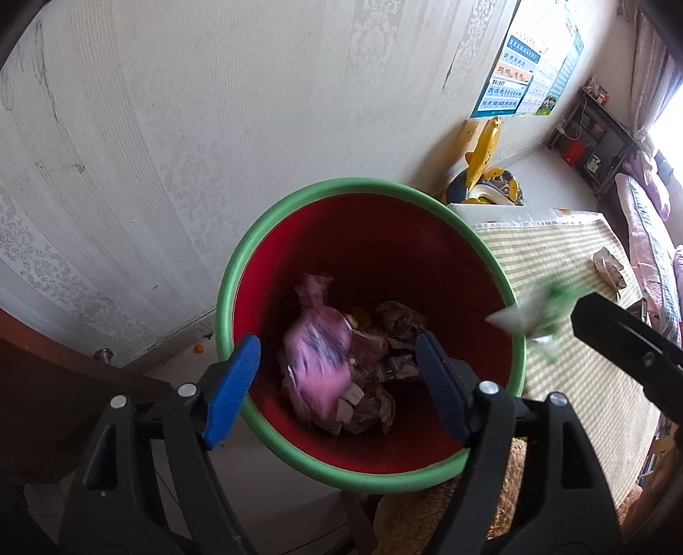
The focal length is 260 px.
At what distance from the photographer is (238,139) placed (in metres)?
0.28

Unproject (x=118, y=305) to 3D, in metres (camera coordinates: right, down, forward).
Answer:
(-0.371, 0.061, 0.319)

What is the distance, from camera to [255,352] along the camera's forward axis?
0.11m

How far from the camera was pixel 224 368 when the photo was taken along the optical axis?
0.09 meters

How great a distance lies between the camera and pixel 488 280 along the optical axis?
214 mm

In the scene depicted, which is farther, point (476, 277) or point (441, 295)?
point (441, 295)

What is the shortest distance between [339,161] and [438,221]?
0.838ft

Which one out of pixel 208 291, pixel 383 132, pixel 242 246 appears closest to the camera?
pixel 242 246

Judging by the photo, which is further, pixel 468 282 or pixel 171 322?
pixel 171 322

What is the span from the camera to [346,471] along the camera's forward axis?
0.12 metres

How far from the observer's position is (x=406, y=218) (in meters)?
0.24

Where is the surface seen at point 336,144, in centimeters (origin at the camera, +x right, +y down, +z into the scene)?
(-0.6, -20.0, 38.7)

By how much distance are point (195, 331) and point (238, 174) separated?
41.1 cm

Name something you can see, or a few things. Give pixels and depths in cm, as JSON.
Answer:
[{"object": "pink wrapper", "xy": [316, 363], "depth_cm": 23.5}, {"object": "green-rimmed red plastic bin", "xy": [372, 470], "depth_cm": 12.7}]

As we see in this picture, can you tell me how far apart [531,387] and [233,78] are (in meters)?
0.43

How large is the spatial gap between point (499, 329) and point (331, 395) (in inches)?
6.51

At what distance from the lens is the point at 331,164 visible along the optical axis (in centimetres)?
42.2

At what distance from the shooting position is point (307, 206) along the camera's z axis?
0.699 ft
